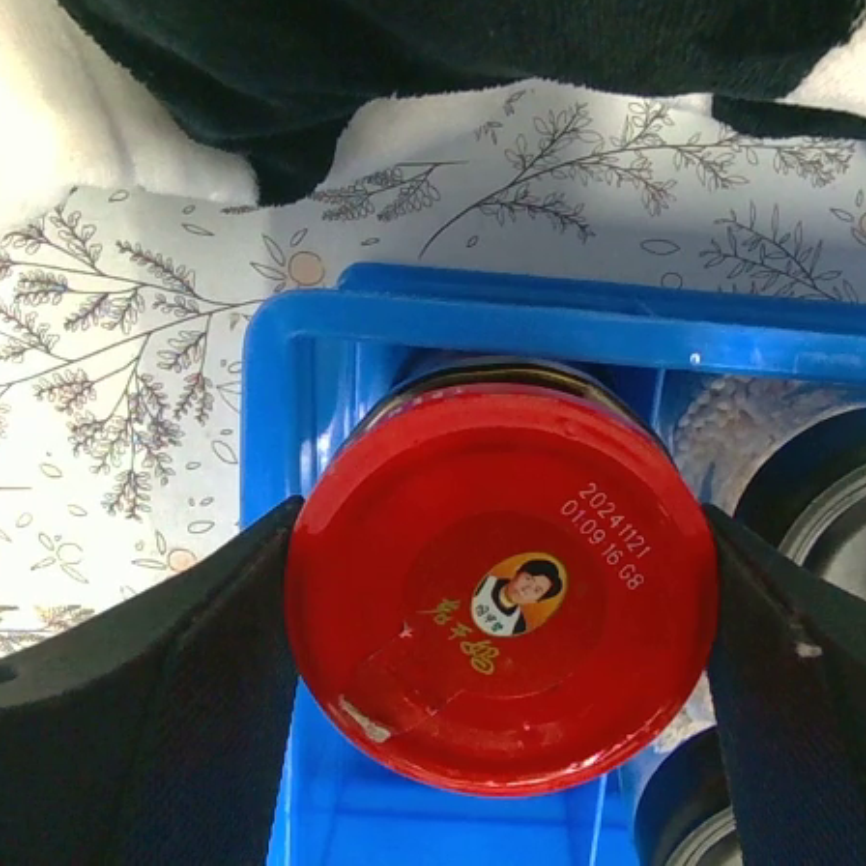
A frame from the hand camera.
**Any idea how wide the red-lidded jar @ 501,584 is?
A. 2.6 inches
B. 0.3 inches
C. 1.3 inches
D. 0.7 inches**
A

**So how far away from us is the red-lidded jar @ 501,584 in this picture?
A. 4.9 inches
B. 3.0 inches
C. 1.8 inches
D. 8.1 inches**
A

